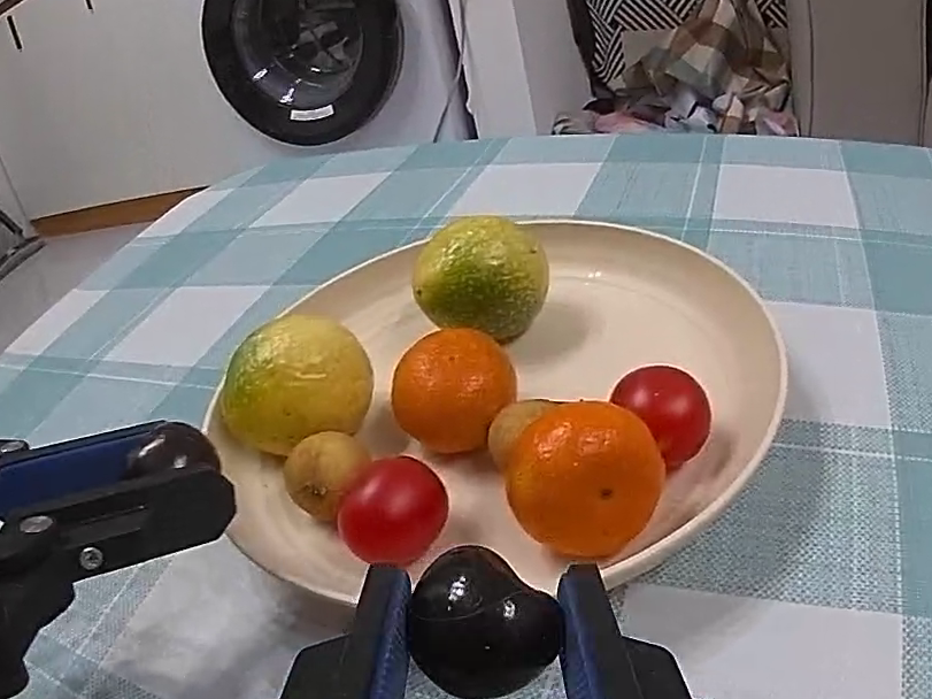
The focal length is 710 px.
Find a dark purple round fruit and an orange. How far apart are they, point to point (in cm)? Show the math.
Dark purple round fruit: at (483, 636), depth ≈ 11.1 cm
Orange: at (585, 475), depth ≈ 16.9 cm
Difference in the image plane ≈ 3.3 cm
Depth difference = 16.9 - 11.1 = 5.8 cm
Straight-line distance = sqrt(difference in the image plane^2 + depth difference^2) = sqrt(3.3^2 + 5.8^2) = 6.7 cm
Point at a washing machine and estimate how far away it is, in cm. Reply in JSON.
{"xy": [310, 2], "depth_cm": 134.8}
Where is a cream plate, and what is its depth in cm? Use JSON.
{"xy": [636, 299], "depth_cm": 27.3}
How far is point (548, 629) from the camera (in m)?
0.114
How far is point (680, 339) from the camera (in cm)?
24.9
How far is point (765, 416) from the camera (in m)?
0.190
